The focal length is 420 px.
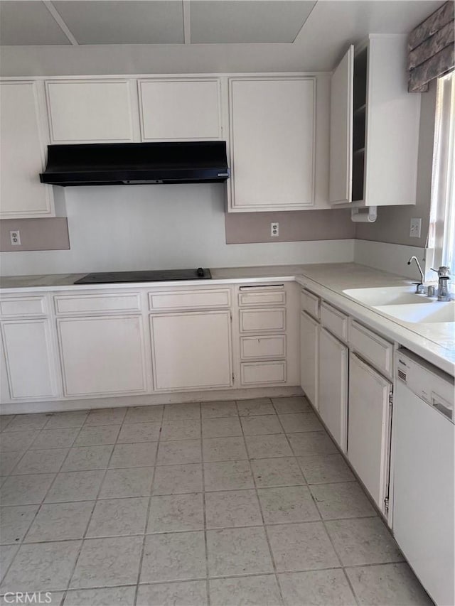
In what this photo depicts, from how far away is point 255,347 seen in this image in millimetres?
2947

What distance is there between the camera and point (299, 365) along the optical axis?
2.99 m

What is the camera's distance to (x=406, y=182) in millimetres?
2395

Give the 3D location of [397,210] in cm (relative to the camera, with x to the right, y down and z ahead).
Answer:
(105, -57, 263)

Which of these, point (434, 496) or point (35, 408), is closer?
point (434, 496)

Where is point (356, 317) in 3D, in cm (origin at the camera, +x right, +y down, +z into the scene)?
(55, 6, 182)

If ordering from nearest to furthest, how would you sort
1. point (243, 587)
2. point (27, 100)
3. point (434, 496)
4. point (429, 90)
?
point (434, 496) → point (243, 587) → point (429, 90) → point (27, 100)

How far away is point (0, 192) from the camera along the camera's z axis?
2869 mm

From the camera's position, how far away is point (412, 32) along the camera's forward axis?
2213mm

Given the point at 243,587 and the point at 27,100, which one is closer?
the point at 243,587

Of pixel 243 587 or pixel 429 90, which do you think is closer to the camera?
pixel 243 587

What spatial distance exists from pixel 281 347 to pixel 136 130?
1.77 m

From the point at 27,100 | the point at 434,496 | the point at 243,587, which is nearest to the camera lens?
the point at 434,496

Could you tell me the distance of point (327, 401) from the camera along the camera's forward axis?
2.36m

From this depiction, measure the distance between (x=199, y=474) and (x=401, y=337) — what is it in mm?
1319

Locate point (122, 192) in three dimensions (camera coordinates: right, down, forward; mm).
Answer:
(-784, -829, 3172)

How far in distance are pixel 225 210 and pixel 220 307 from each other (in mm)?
817

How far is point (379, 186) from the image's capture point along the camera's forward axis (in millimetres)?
2395

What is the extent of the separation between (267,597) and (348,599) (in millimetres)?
280

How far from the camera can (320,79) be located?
9.38 ft

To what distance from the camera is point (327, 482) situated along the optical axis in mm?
2100

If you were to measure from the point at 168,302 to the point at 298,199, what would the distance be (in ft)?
3.85

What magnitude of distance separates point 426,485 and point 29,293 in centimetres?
244
